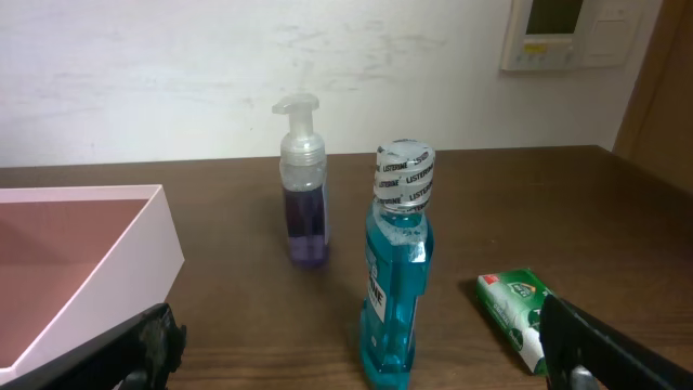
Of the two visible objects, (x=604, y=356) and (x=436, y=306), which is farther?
(x=436, y=306)

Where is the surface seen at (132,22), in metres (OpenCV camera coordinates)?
(-0.306, -0.249, 0.505)

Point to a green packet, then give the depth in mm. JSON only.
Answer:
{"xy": [518, 309], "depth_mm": 278}

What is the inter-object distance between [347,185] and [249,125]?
8.16 inches

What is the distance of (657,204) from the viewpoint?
0.479 metres

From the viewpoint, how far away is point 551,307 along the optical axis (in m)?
0.087

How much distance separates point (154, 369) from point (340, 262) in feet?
0.970

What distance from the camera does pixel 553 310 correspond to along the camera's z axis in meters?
0.086

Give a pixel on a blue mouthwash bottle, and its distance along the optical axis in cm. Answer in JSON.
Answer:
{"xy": [395, 283], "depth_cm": 19.6}

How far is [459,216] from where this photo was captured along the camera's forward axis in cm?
45.3

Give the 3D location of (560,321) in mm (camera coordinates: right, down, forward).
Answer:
(52, 30, 83)

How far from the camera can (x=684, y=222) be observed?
43.9 centimetres

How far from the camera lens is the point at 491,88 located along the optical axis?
1.984 feet

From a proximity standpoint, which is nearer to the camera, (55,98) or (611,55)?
(55,98)

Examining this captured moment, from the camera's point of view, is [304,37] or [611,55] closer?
[304,37]

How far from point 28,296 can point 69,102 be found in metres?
0.357

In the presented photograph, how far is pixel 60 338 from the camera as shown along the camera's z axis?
19.3 centimetres

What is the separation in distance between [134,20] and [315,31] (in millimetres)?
262

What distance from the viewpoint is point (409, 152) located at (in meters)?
0.182
